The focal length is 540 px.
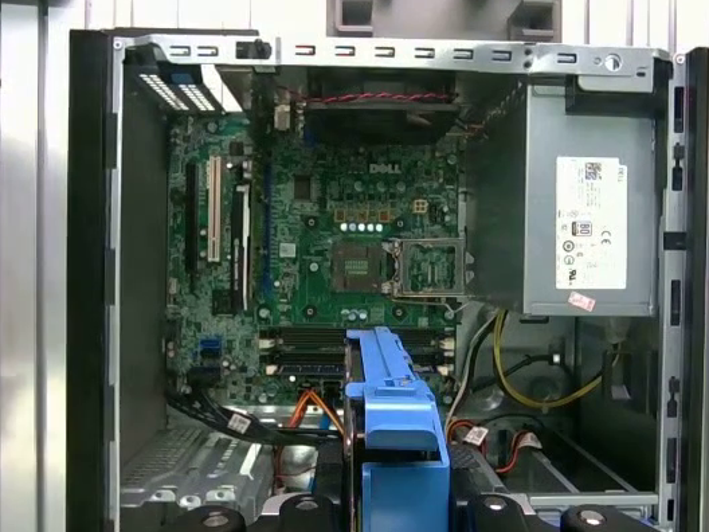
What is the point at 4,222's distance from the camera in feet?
1.51

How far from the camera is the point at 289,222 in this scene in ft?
1.48

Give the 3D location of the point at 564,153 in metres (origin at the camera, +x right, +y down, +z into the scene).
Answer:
(0.124, -0.066, 0.313)

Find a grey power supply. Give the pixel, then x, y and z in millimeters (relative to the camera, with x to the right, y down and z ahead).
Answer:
[588, 218], at (139, -28, 314)

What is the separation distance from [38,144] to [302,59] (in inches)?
11.80

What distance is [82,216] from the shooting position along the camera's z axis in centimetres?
28.9

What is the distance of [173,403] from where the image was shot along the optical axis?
1.340ft

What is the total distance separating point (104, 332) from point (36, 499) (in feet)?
0.91

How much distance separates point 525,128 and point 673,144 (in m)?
0.09

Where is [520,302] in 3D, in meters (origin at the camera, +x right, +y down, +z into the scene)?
(0.099, 0.022, 0.319)

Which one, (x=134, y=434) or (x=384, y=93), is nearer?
(x=384, y=93)

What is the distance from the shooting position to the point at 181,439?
1.366ft

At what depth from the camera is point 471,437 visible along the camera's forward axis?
0.39m

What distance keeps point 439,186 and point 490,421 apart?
0.21 meters

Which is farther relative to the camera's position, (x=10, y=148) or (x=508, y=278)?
(x=10, y=148)

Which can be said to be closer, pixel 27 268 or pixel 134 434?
pixel 134 434

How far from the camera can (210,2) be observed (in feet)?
1.52

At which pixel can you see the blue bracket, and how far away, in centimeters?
(394,426), 12.7 centimeters

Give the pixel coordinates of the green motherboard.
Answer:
[335,245]

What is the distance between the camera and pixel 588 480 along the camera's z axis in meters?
0.34
